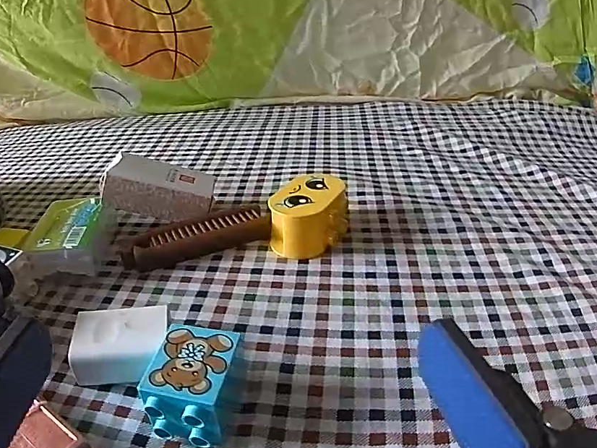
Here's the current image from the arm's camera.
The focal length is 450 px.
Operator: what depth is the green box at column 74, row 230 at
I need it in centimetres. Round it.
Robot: approximately 27 cm
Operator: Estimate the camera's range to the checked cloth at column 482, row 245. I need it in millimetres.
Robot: approximately 254 mm
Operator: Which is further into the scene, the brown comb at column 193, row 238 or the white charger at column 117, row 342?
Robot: the brown comb
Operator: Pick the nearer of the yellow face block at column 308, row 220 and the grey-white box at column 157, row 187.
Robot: the yellow face block
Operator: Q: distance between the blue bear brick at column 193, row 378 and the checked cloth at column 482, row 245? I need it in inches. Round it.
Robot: approximately 8 in
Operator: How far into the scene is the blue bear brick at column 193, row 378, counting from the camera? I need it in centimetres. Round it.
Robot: approximately 15 cm
